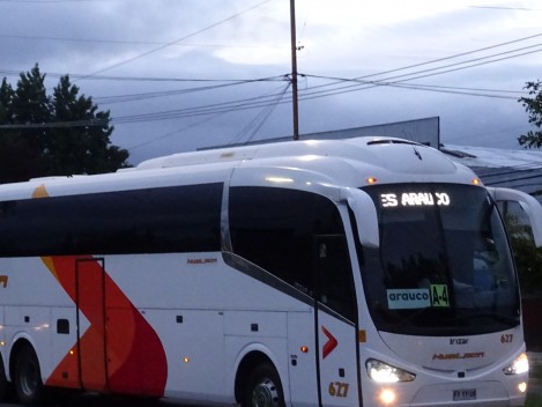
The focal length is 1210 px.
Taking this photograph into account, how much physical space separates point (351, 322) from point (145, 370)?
4.71m

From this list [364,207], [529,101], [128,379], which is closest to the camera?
[364,207]

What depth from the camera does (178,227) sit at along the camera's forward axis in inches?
704

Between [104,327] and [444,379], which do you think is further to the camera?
[104,327]

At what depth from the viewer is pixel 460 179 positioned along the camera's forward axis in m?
16.0

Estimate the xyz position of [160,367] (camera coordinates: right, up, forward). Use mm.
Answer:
(-1668, -2458, 18156)

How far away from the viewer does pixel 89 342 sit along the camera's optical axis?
64.2ft

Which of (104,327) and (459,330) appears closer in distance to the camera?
(459,330)

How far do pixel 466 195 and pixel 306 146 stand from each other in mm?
2290

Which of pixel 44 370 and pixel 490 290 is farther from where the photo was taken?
pixel 44 370

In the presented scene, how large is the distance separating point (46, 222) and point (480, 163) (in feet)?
97.8

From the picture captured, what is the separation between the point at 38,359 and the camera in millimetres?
20817

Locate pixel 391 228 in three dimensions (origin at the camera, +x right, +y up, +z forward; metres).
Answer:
(1.51, -0.31, 15.24)

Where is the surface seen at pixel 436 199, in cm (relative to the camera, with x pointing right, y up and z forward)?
(213, 5, 1565)

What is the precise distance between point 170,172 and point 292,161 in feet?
9.05

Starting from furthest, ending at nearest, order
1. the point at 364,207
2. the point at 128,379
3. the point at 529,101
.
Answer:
1. the point at 529,101
2. the point at 128,379
3. the point at 364,207

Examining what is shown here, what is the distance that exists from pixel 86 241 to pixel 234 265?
378 cm

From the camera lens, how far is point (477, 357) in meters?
15.2

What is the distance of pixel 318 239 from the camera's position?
51.0 ft

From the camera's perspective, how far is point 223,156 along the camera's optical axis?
59.6 feet

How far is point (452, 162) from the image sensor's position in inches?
639

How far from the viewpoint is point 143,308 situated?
60.6 feet

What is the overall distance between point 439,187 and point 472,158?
109 ft
